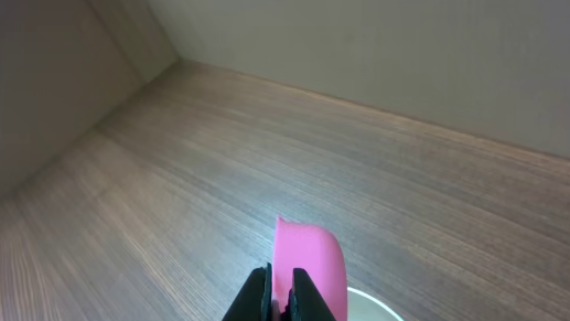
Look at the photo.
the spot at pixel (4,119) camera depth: 70.1 cm
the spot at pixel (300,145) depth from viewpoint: 53.4 cm
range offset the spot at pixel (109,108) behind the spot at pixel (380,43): 39.6 cm
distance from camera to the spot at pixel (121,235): 53.9 cm
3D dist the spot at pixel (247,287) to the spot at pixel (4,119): 83.8 cm
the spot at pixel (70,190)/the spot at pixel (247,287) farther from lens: the spot at pixel (70,190)
